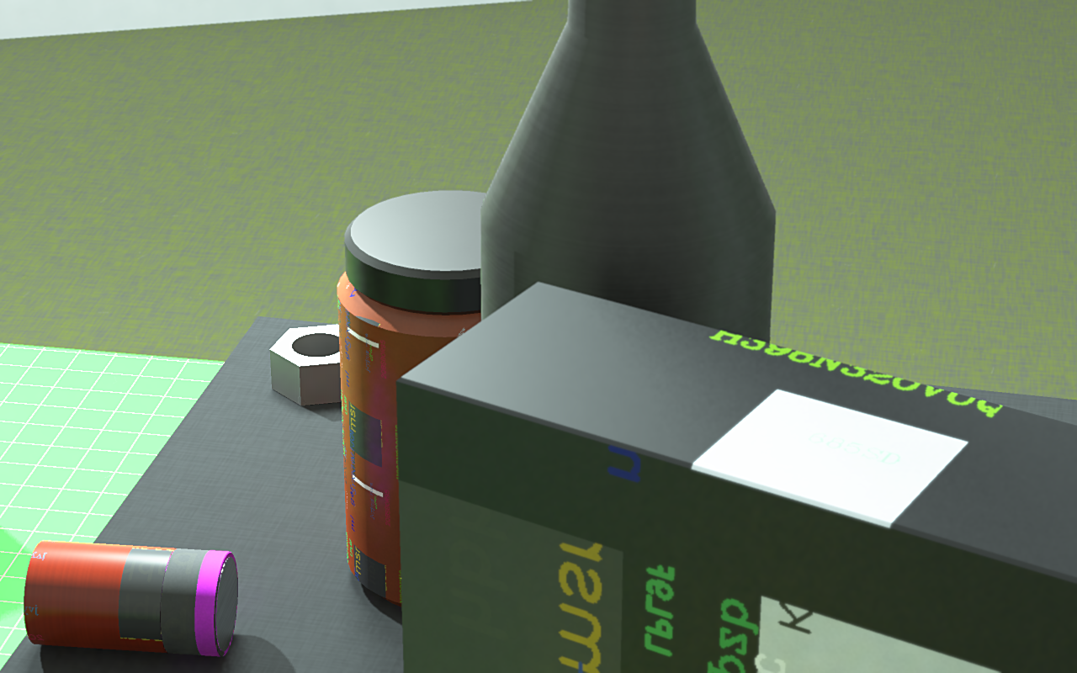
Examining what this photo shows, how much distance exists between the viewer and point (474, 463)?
0.539m

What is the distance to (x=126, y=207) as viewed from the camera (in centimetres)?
338.2

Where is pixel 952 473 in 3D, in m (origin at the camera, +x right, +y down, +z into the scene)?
(0.084, 0.028, 0.505)

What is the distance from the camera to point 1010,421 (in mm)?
524

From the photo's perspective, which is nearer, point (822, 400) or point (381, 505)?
point (822, 400)

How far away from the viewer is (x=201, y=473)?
2.937ft

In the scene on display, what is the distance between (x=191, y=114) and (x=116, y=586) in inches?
116.61

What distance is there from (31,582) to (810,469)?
349 millimetres

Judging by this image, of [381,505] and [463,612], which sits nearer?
[463,612]

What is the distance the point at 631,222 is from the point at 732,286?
32 mm

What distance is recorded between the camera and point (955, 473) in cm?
50.5

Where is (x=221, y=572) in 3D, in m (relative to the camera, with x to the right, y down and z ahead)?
(-0.099, 0.073, 0.778)

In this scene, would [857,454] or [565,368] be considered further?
[565,368]

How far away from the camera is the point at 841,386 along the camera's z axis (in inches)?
21.20

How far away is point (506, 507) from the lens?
21.22 inches

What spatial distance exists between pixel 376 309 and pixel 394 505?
6.6cm

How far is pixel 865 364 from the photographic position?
297.3cm
